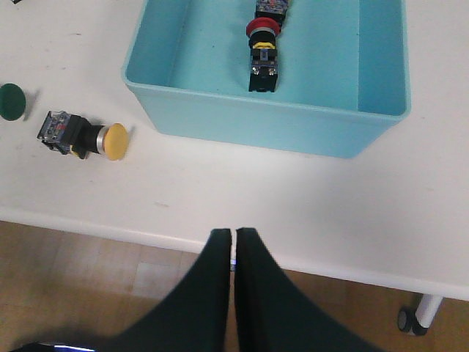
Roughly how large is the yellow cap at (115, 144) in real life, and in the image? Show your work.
True size ~ 3.6 cm
Edge pixels: (115, 123), (115, 159)
Size in the image = 159 - 123 = 36 px
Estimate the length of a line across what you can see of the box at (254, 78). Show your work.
True size ~ 23.3 cm
Edge pixels: (123, 78), (407, 78)
Size in the image = 407 - 123 = 284 px
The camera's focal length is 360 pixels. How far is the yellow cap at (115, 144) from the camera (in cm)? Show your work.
Depth = focal length * true size / size in the image = 360 * 3.6 / 36 = 36.0 cm
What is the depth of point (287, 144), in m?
0.366
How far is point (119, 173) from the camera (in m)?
0.373
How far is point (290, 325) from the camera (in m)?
0.064
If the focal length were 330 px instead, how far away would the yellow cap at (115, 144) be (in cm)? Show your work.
Depth = focal length * true size / size in the image = 330 * 3.6 / 36 = 33.0 cm
